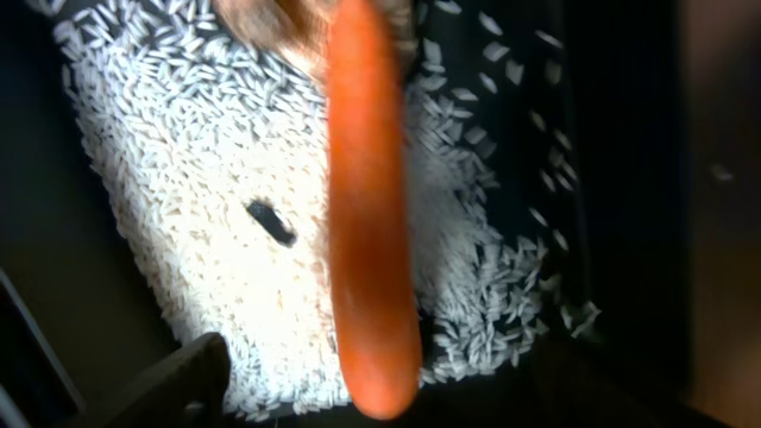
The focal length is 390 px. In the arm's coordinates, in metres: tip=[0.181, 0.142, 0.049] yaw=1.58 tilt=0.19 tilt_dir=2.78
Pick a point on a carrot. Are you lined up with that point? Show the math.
Carrot: at (371, 277)
Spot straight below the gripper: (375, 312)
Offset right in the image ≈ -0.001 m
Offset up in the image ≈ 0.010 m
Image right, in the arm's axes = (cos(yaw), sin(yaw)) = (cos(1.58), sin(1.58)) = (-0.009, 1.000)
Image up, in the arm's axes = (-sin(yaw), cos(yaw)) = (-1.000, -0.009)
Move = offset right × image right + offset up × image up = -0.001 × (-0.009, 1.000) + 0.010 × (-1.000, -0.009) = (-0.010, -0.001) m
Goal = tip + move = (0.181, 0.142) + (-0.010, -0.001) = (0.171, 0.141) m
Distance to move = √((-0.010)² + (-0.001)²) = 0.010 m
Lined up (within 0.02 m)? 0.010 < 0.02, so yes
